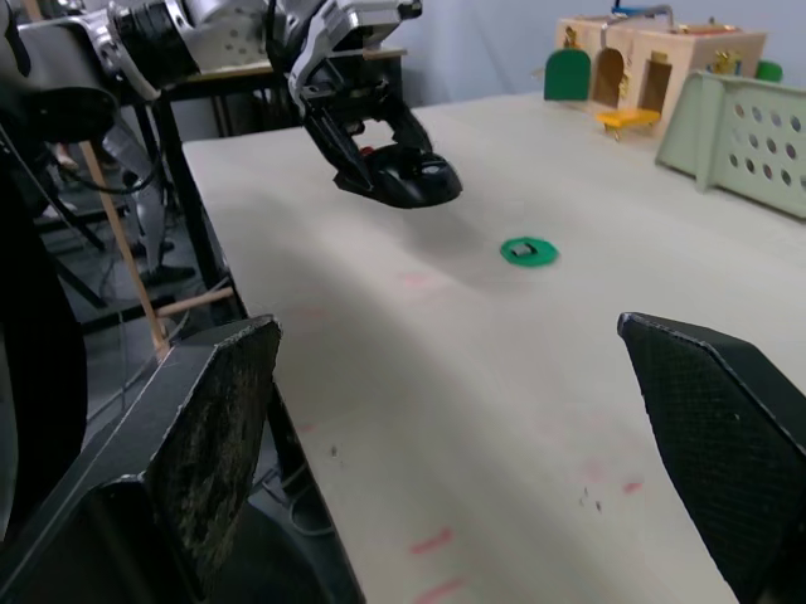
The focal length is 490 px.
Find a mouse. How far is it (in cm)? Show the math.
Location: (412, 179)
Edges: (376, 186), (448, 165)
Size in pixels = √((448 − 376)² + (186 − 165)²) = 75 px
Physical size ≈ 5.9 cm
Depth = focal length × physical size / size in pixels = 490 × 5.9 / 75 = 38.5 cm
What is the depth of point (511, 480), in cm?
24.0
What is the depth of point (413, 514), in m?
0.229
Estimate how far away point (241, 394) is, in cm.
8.0
